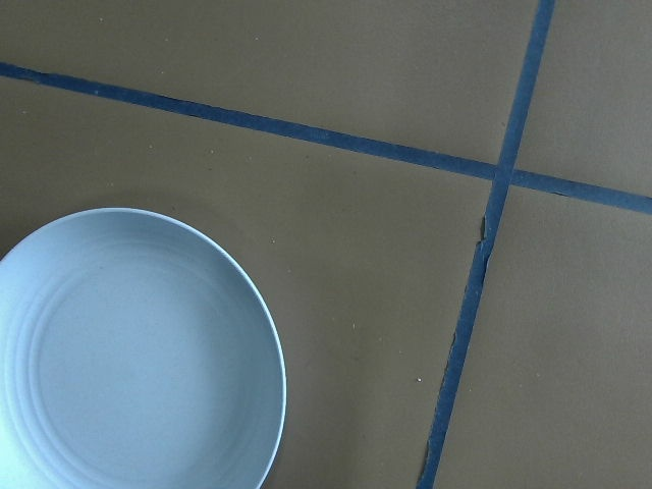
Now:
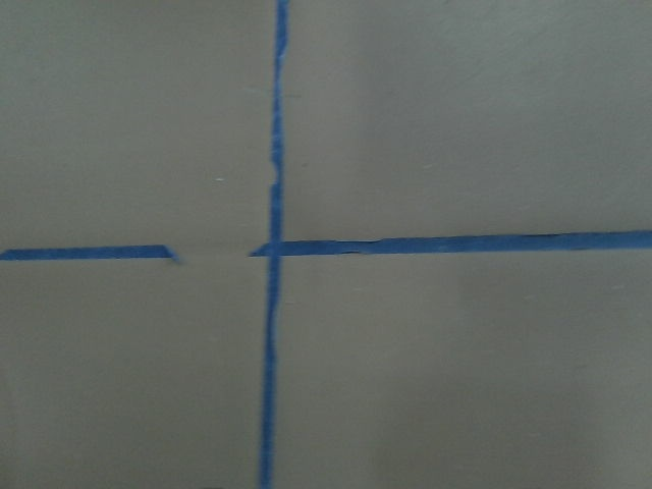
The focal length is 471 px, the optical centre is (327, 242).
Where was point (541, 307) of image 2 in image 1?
[159, 158]
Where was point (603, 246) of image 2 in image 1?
[215, 119]
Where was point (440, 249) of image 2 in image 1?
[98, 94]
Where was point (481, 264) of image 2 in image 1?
[125, 114]
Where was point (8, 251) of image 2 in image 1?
out of view
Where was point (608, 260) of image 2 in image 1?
[215, 131]
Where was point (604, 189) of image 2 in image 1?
[228, 75]
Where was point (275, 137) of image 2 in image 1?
out of view
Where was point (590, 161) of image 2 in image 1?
[225, 49]
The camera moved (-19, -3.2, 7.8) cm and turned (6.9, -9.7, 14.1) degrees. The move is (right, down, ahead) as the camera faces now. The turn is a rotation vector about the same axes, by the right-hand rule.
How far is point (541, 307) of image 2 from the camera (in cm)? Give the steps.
Match in image 1: (159, 158)
Lens distortion: small
With the camera's turn undone = (159, 158) rotated by (-6.9, 9.7, -14.1) degrees = (237, 249)
Disparity in x = 237 - 541 = -304 px
Pixels from centre = 237 - 327 = -90 px
Depth = (focal length * move right - pixels from centre * move ahead) / disparity = (471 * (-19) - (-90) * 7.8) / (-304) = (-8949 - (-702)) / (-304) = -8247 / (-304) = 27.1 cm
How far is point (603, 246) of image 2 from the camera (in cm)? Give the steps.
Match in image 1: (215, 119)
Lens distortion: small
With the camera's turn undone = (215, 119) rotated by (-6.9, 9.7, -14.1) degrees = (279, 200)
Disparity in x = 279 - 603 = -324 px
Pixels from centre = 279 - 327 = -48 px
Depth = (focal length * move right - pixels from centre * move ahead) / disparity = (471 * (-19) - (-48) * 7.8) / (-324) = (-8949 - (-374.4)) / (-324) = -8574.6 / (-324) = 26.5 cm
